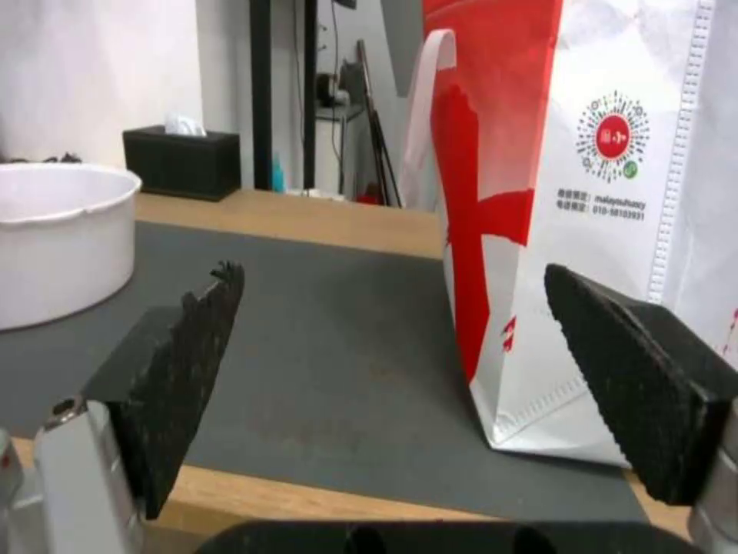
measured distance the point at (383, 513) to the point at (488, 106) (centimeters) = 23.9
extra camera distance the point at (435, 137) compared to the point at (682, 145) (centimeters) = 10.4
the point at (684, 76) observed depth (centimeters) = 24.4
